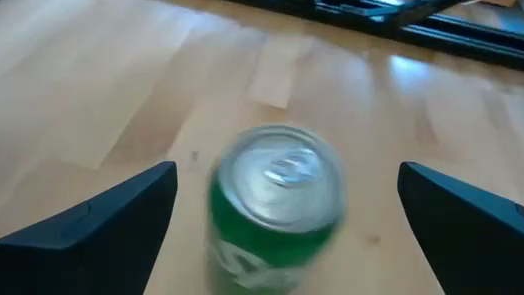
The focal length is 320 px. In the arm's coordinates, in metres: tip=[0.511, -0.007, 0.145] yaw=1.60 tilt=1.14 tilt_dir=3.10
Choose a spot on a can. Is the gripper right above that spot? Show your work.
Can: pixel (277, 200)
Going straight down, the gripper lands at: (268, 223)
Gap right in the picture ~ 0.003 m
Gap up in the picture ~ 0.010 m
Picture right, in the arm's axes = (cos(yaw), sin(yaw)) = (cos(1.60), sin(1.60)) = (-0.029, 1.000)
Picture up, in the arm's axes = (-sin(yaw), cos(yaw)) = (-1.000, -0.029)
Move = gap right * picture right + gap up * picture up = 0.003 * (-0.029, 1.000) + 0.010 * (-1.000, -0.029) = (-0.010, 0.003) m
Target = tip + move = (0.511, -0.007) + (-0.010, 0.003) = (0.501, -0.004) m
Distance to move = sqrt((-0.010)**2 + 0.003**2) = 0.010 m
Lined up (within 0.02 m)? 0.010 < 0.02, so yes
